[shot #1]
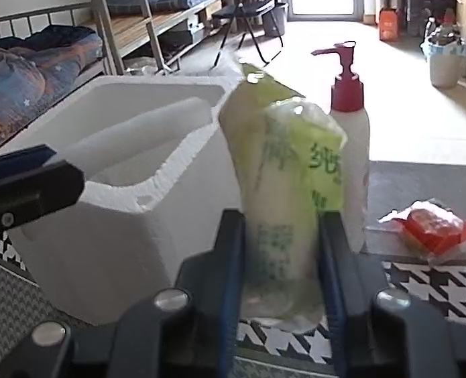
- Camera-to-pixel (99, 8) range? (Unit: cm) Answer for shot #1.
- roughly 161.1 cm
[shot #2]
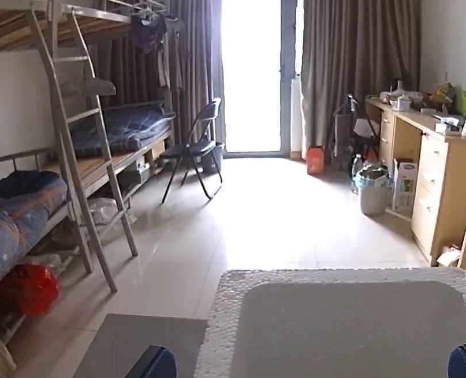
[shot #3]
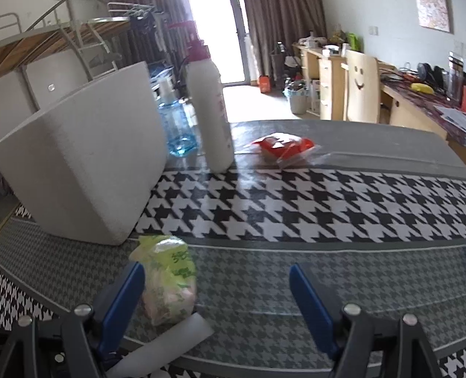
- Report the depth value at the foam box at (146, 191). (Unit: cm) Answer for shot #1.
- roughly 19.7 cm
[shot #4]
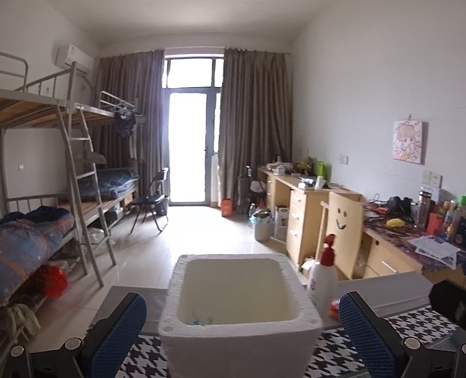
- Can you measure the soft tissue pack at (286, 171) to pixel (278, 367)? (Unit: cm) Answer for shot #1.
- roughly 19.0 cm
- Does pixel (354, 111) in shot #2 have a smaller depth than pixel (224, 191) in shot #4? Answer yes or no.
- yes
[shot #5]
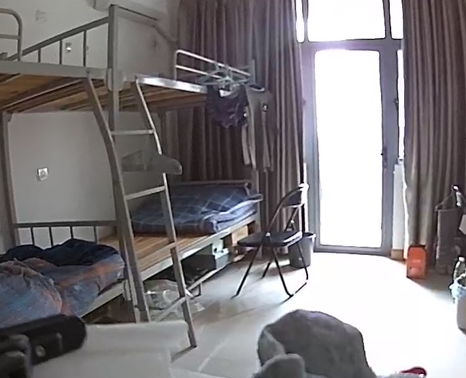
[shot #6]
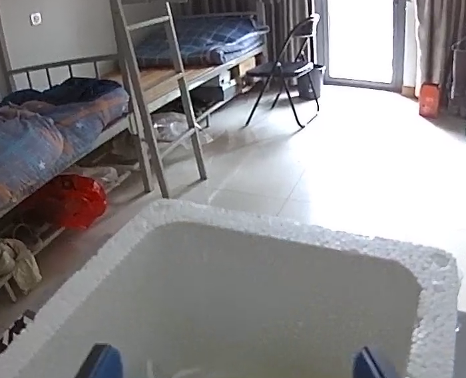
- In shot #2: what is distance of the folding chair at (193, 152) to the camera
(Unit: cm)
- roughly 263.4 cm
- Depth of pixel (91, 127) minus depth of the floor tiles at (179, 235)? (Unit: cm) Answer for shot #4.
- roughly 42.3 cm
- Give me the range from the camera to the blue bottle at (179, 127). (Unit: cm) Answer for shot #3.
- roughly 30.0 cm
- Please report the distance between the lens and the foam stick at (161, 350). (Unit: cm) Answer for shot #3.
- roughly 10.9 cm
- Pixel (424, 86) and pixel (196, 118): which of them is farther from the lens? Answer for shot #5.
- pixel (196, 118)
